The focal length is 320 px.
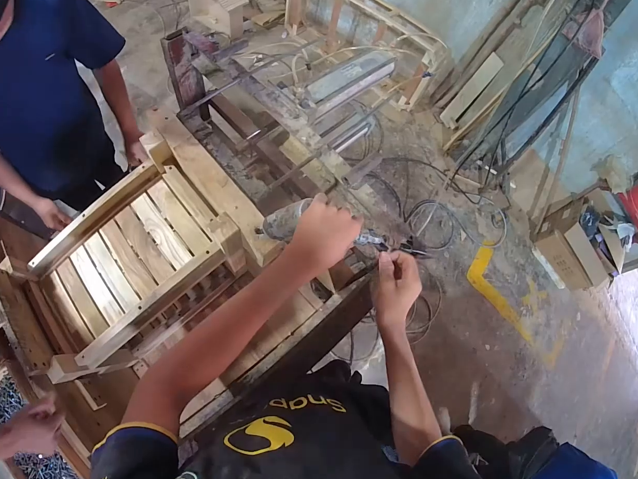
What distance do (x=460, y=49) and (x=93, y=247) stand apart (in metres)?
2.090

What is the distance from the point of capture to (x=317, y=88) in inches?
28.73

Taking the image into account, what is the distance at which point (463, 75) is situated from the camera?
1.710 meters

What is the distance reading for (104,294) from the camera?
587 millimetres

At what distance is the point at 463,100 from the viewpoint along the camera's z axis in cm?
178.7

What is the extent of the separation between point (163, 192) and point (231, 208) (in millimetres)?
229

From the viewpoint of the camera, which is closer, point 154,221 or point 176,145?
point 176,145

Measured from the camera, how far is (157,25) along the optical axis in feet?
6.213

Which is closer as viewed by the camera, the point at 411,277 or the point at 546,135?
the point at 411,277

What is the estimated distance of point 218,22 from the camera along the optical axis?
1998 millimetres

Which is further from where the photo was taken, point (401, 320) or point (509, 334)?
point (509, 334)

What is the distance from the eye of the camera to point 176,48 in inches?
28.68

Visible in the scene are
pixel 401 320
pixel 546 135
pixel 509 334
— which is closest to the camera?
pixel 401 320

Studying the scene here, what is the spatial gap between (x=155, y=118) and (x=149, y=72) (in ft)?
5.638

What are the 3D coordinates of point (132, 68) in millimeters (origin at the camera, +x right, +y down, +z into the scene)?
(-1334, -1249, 1791)

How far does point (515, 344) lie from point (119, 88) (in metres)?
2.396

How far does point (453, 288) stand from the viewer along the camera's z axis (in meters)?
1.767

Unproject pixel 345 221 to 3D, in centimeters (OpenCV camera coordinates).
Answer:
(3.7, -2.5, 45.1)

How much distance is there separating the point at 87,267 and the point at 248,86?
1.891 feet

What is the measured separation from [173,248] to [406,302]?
1.606 ft

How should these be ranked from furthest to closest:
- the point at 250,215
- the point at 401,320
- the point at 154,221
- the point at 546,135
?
the point at 546,135, the point at 154,221, the point at 250,215, the point at 401,320

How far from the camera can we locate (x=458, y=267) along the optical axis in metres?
1.822

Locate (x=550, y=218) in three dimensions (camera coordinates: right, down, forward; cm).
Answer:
(170.4, -13.3, 188.5)
